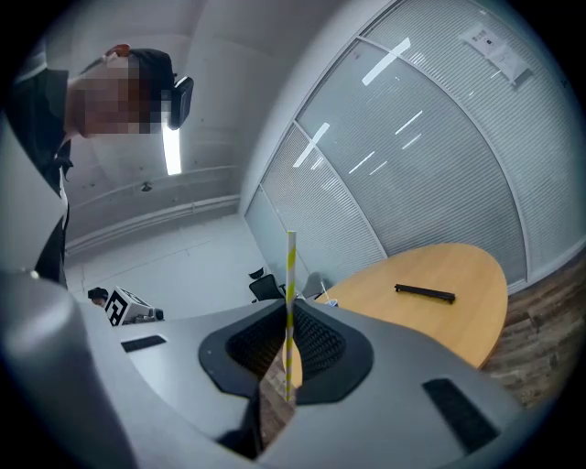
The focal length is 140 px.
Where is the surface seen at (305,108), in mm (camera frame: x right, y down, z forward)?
(121, -1297, 1171)

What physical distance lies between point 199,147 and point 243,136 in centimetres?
94.0

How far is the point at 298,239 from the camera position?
1.903 metres

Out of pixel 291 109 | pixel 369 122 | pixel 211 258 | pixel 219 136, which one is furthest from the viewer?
pixel 211 258

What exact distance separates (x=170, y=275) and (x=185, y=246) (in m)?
0.637

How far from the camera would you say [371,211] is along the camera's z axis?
1.075 metres

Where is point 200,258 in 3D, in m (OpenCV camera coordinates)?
(-1.888, 0.548, 2.448)

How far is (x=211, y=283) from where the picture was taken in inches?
93.69

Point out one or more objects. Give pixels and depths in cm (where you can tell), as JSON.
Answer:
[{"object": "black bar", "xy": [425, 292]}, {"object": "yellow-and-white striped straw", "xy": [290, 275], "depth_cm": 10.2}]

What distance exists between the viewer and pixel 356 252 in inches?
51.18

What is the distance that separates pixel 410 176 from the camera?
30.24 inches

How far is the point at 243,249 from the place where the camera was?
9.475 ft

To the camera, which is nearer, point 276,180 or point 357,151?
point 357,151

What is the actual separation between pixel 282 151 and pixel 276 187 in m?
0.505

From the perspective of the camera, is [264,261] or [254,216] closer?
[254,216]

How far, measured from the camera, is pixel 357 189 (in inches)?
43.63

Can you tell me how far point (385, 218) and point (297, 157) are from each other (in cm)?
114.2

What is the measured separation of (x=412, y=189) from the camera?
30.97 inches
